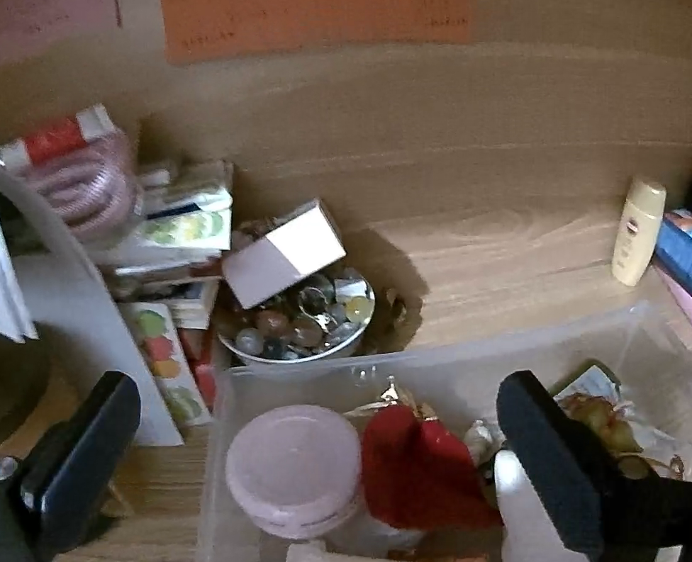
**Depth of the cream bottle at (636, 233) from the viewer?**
Close to 13.0 inches.

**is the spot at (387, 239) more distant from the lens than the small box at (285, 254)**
yes

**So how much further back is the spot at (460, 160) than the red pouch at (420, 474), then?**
Close to 5.0 inches.

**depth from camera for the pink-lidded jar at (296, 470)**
Somewhere near 6.6 inches.

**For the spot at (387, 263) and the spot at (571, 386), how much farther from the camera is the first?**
The gap is 5.3 inches.

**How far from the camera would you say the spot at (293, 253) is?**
About 9.9 inches from the camera.

